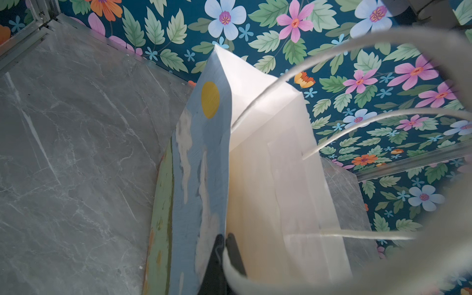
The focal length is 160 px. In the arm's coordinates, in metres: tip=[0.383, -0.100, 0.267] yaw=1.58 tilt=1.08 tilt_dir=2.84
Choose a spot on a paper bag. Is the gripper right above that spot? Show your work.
Paper bag: at (202, 166)
Spot straight below the gripper: (205, 245)
Gap right in the image ~ -0.009 m
Gap up in the image ~ 0.053 m
Image right, in the arm's axes = (cos(yaw), sin(yaw)) = (cos(1.58), sin(1.58)) = (-0.009, 1.000)
Image up, in the arm's axes = (-sin(yaw), cos(yaw)) = (-1.000, -0.009)
Move = gap right * image right + gap up * image up = -0.009 * (-0.009, 1.000) + 0.053 * (-1.000, -0.009) = (-0.053, -0.009) m
New position = tip + move = (0.383, -0.100) + (-0.053, -0.009) = (0.330, -0.109) m
Length of the move = sqrt((-0.053)**2 + (-0.009)**2) = 0.054 m
Lined up (within 0.02 m)? 0.054 >= 0.02, so no
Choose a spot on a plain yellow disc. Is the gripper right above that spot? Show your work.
Plain yellow disc: at (210, 100)
Spot straight below the gripper: (205, 245)
Gap right in the image ~ -0.012 m (measured in the arm's xy plane; from this camera angle, the point appears right of the landing spot)
Gap up in the image ~ 0.105 m
Image right, in the arm's axes = (cos(yaw), sin(yaw)) = (cos(1.58), sin(1.58)) = (-0.009, 1.000)
Image up, in the arm's axes = (-sin(yaw), cos(yaw)) = (-1.000, -0.009)
Move = gap right * image right + gap up * image up = -0.012 * (-0.009, 1.000) + 0.105 * (-1.000, -0.009) = (-0.105, -0.013) m
New position = tip + move = (0.383, -0.100) + (-0.105, -0.013) = (0.278, -0.113) m
Length of the move = sqrt((-0.105)**2 + (-0.013)**2) = 0.106 m
Lined up (within 0.02 m)? 0.106 >= 0.02, so no
